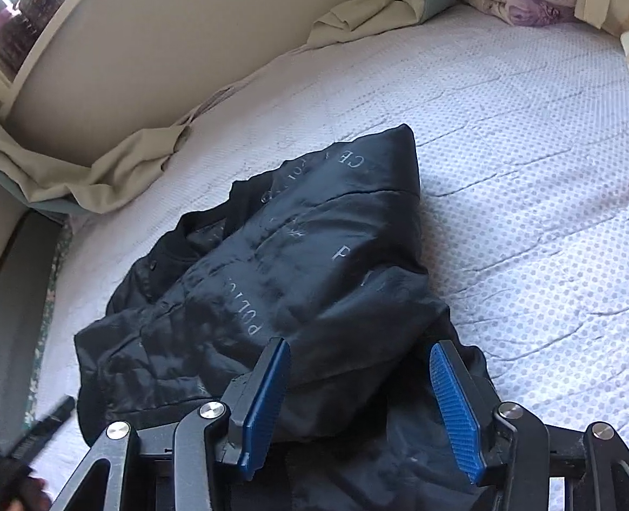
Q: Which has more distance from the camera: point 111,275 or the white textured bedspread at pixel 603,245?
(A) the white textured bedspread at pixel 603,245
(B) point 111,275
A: B
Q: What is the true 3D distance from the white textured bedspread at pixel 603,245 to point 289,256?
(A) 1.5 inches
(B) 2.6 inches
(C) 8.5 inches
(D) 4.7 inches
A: C
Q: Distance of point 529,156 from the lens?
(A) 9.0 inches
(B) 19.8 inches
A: A
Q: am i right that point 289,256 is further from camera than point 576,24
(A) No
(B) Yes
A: A
